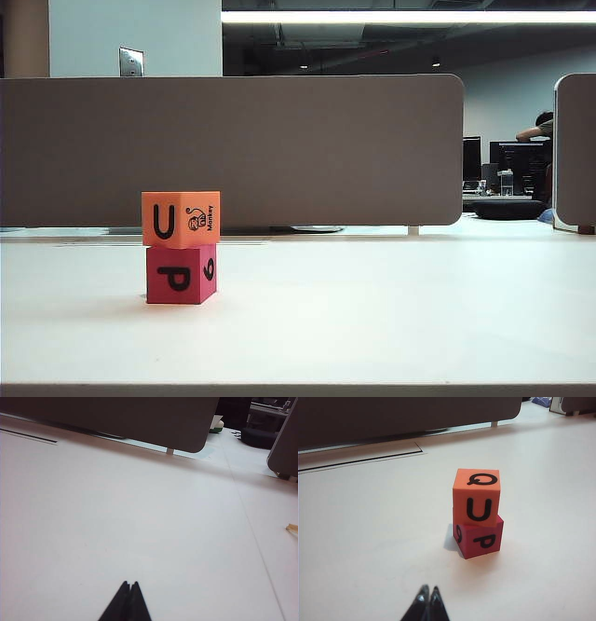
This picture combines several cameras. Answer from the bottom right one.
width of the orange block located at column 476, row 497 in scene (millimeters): 50
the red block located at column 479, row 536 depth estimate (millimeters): 264
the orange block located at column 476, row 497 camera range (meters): 0.23
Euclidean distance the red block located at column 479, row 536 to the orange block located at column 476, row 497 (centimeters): 6
